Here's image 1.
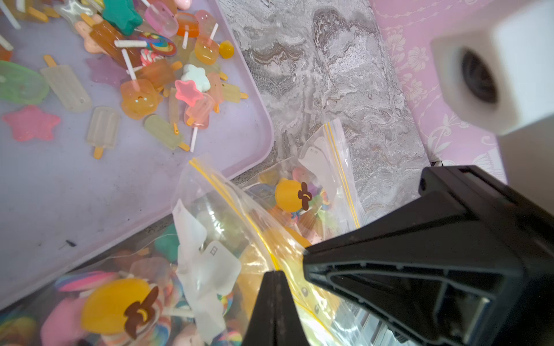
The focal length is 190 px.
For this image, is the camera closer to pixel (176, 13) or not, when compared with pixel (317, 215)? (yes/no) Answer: yes
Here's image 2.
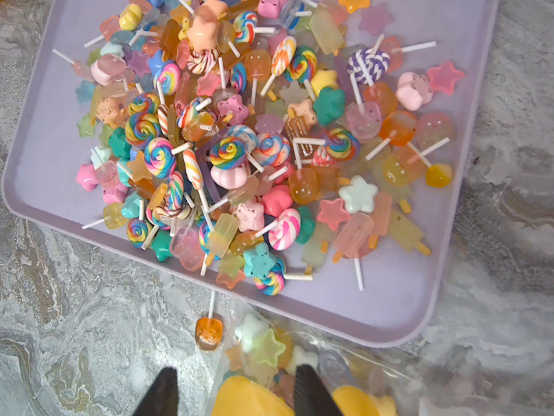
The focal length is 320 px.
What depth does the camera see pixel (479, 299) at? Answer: 0.214m or so.
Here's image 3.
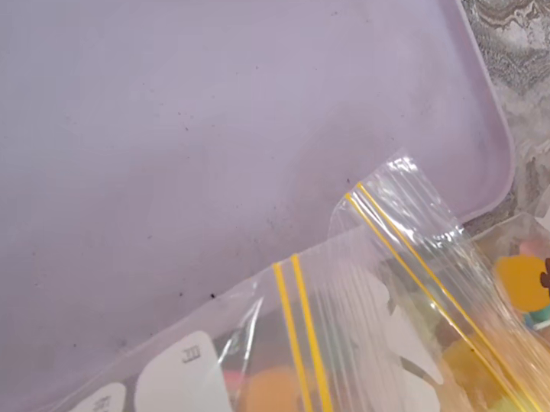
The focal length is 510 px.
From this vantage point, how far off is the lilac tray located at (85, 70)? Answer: Roughly 0.226m from the viewpoint.
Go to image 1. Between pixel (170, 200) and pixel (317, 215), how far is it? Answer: The distance is about 0.151m.
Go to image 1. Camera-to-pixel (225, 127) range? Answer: Pixel (225, 127) sits about 0.185m away.
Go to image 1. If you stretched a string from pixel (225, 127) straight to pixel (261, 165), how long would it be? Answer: Looks like 0.051m.
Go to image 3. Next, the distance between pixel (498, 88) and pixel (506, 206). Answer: ~0.067m
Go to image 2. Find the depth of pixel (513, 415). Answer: Roughly 0.205m from the viewpoint.
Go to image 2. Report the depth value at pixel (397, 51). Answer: 0.227m from the camera.
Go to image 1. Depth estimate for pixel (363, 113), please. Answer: Roughly 0.334m from the viewpoint.
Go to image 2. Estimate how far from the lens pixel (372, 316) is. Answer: Roughly 0.221m from the viewpoint.
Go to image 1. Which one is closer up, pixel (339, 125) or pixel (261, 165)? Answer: Pixel (261, 165) is closer.
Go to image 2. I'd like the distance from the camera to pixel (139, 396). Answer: Close to 0.245m.
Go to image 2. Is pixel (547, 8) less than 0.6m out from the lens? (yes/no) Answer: yes
